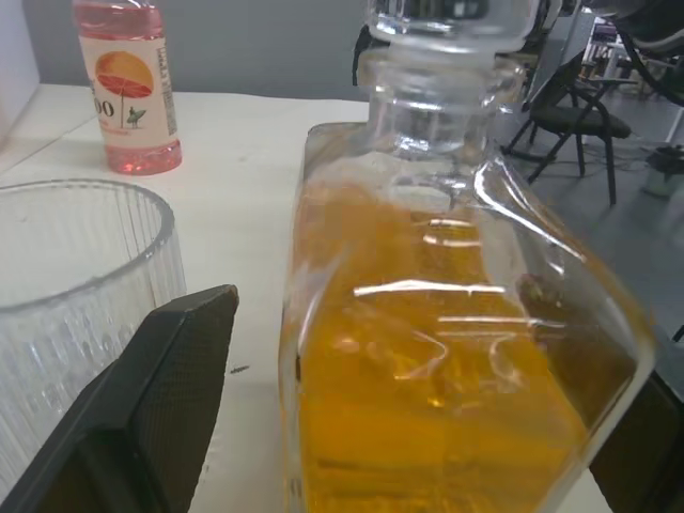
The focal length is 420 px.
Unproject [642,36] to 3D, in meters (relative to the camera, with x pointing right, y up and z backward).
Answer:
(0.218, 0.157, -0.305)

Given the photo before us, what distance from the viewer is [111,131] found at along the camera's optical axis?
1.111 ft

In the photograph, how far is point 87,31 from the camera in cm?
30.7

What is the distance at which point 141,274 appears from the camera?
0.102 metres

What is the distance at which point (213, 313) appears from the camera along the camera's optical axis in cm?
8.4

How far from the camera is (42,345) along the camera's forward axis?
8.6 cm

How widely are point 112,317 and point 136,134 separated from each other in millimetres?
290

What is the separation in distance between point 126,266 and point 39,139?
0.405 m

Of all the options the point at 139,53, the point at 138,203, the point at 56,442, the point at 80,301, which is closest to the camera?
the point at 56,442

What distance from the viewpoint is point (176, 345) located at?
0.218ft

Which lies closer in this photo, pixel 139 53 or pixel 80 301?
pixel 80 301

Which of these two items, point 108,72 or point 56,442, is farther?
point 108,72

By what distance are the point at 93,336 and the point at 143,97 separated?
0.291 meters

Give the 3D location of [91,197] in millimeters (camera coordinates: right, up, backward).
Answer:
(-80, 18, -133)

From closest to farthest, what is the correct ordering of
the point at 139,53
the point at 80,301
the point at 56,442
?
the point at 56,442
the point at 80,301
the point at 139,53

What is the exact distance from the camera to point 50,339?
0.086m

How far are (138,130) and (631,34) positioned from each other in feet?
1.259

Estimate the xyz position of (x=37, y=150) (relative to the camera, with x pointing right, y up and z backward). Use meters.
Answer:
(-0.278, 0.094, -0.382)

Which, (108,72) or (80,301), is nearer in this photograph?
(80,301)

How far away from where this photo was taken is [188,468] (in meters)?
0.068

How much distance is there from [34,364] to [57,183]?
0.066 m

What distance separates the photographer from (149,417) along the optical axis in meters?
0.058

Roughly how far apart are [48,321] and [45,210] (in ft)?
0.200
